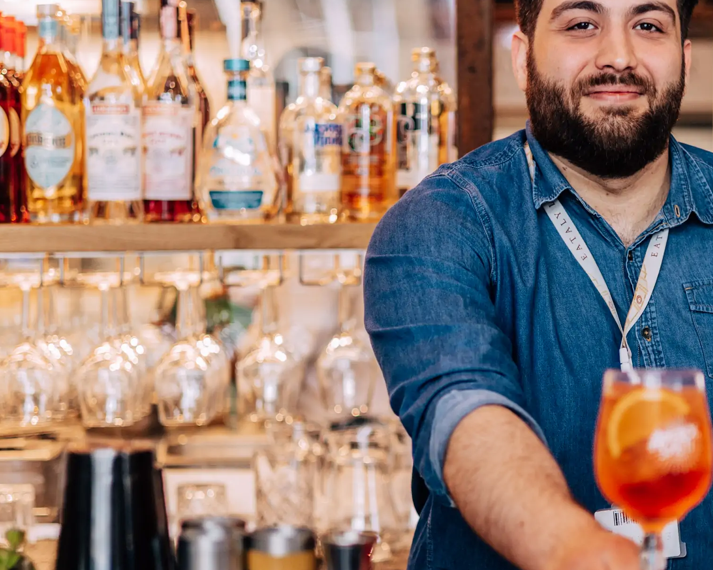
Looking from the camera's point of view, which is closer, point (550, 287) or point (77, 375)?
point (550, 287)

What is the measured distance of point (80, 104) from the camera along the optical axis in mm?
2234

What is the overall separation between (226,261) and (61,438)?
0.47 m

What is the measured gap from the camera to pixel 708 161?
186 cm

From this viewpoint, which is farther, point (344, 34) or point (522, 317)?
point (344, 34)

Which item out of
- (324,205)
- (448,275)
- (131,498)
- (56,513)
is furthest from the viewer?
(56,513)

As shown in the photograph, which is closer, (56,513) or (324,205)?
(324,205)

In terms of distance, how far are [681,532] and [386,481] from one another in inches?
28.2

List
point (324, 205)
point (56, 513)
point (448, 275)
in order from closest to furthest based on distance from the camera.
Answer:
point (448, 275)
point (324, 205)
point (56, 513)

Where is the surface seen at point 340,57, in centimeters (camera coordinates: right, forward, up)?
(-3, 260, 43)

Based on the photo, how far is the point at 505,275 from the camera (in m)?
1.70

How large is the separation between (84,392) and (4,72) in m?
0.53

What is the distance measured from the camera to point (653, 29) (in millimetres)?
1711

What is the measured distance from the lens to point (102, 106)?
2.09m

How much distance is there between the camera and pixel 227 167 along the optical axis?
2.14 m

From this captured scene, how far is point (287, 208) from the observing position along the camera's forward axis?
7.40 feet

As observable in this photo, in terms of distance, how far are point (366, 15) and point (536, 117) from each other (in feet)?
2.98

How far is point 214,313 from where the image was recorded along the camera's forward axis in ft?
8.59

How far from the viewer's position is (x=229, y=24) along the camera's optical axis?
8.55 feet

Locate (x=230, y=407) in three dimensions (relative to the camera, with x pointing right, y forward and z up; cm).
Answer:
(-25, 266, -24)

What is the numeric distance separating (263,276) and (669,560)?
111cm

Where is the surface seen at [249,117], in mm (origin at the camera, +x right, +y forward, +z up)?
(-171, 2190, 268)

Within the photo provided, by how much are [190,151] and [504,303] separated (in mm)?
674
